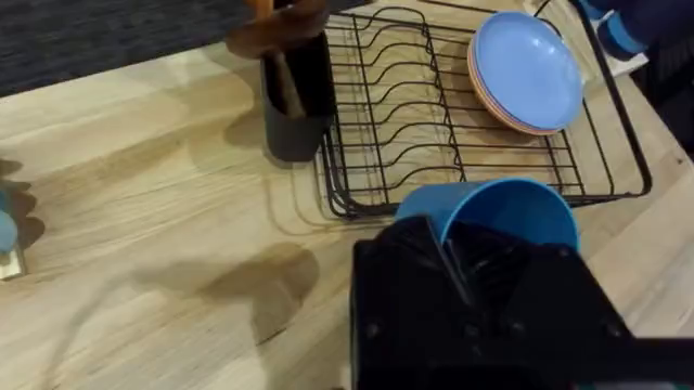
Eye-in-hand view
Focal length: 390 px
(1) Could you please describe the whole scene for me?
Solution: A dark gripper reaches over a light wooden surface, with a blue cup at its jaws. Beyond it is a black wire dish rack holding a small stack of dishes, with a dark utensil holder attached to its side. A few other items are partly visible at the edges of the photo, and shadows fall across the wood.
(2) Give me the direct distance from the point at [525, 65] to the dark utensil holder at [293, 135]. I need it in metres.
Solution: 0.398 meters
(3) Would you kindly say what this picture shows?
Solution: It shows a dark gripper at a blue cup beside a black wire dish rack on a wooden surface.
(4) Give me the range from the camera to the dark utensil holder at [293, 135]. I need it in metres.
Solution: The dark utensil holder at [293, 135] sits about 0.340 meters away.
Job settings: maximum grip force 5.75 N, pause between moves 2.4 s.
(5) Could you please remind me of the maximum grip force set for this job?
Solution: 5.75 N
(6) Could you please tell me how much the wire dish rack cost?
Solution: Sorry, the photo can't show its price.
